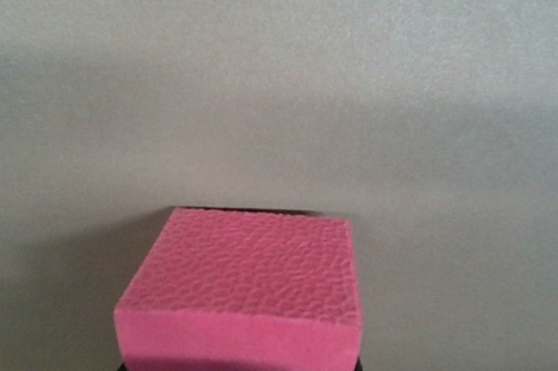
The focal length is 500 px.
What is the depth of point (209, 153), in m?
0.172
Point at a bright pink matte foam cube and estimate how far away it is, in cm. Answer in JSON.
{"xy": [238, 313], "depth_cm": 11.9}
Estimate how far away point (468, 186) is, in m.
0.190
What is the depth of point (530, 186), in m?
0.194
